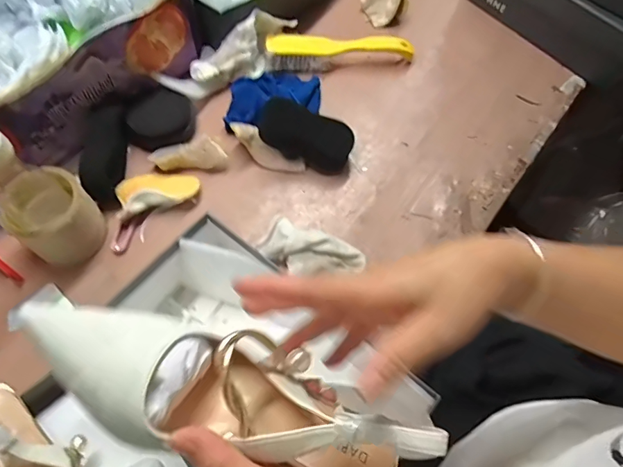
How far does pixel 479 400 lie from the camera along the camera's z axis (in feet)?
1.521

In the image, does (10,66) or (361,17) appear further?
(361,17)

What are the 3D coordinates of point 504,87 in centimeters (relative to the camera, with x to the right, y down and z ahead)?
(29.1, -22.1, 67.4)

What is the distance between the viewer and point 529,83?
67.1cm

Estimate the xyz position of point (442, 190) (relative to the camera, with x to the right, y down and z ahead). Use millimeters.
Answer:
(174, -57, 590)

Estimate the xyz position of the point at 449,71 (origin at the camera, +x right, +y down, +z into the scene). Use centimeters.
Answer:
(21.8, -25.5, 70.1)

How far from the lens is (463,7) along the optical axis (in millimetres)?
767

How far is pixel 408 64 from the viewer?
0.693 metres

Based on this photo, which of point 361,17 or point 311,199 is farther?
point 361,17

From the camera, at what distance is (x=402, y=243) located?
55.6 centimetres

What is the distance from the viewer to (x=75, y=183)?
19.85 inches

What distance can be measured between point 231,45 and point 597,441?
60.9 cm

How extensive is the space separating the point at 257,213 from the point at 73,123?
0.259 m

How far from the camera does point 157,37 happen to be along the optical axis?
1.929ft

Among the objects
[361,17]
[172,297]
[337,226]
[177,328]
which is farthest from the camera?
[361,17]

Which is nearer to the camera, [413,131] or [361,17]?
[413,131]

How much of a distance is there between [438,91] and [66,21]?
51.8 cm

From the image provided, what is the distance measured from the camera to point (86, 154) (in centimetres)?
53.0

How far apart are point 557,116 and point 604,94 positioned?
0.952ft

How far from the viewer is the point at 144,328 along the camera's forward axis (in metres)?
0.265

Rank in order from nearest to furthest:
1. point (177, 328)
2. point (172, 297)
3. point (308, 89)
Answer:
point (177, 328) → point (172, 297) → point (308, 89)

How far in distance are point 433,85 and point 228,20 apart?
0.318 m

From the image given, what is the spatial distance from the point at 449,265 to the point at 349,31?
2.012 feet
